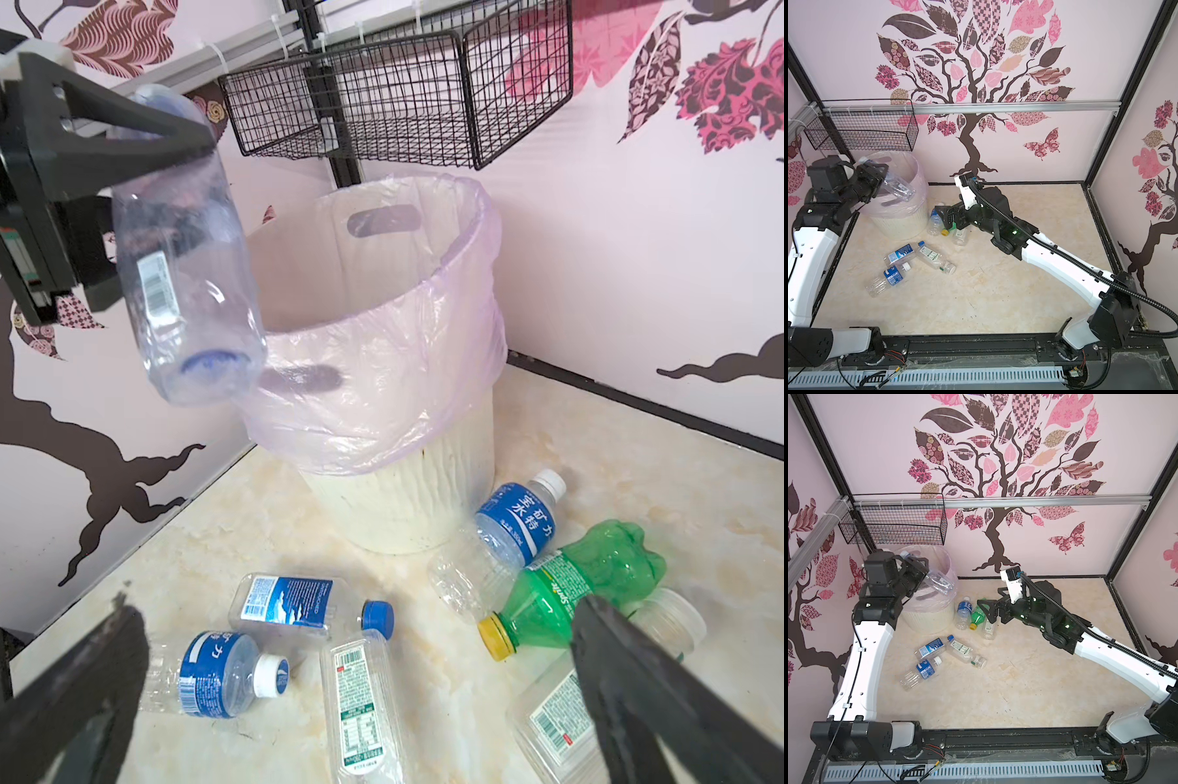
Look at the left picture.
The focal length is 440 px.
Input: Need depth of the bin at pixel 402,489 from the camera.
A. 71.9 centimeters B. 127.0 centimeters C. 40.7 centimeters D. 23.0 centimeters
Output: C
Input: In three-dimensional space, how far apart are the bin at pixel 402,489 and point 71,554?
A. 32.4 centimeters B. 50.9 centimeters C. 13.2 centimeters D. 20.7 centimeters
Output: B
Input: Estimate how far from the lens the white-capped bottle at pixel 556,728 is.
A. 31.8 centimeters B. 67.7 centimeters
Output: A
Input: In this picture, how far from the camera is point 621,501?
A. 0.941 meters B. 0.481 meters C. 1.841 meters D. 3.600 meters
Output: B
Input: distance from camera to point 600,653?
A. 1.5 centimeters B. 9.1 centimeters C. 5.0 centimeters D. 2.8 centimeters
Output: B
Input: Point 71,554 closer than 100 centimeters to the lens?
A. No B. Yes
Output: B
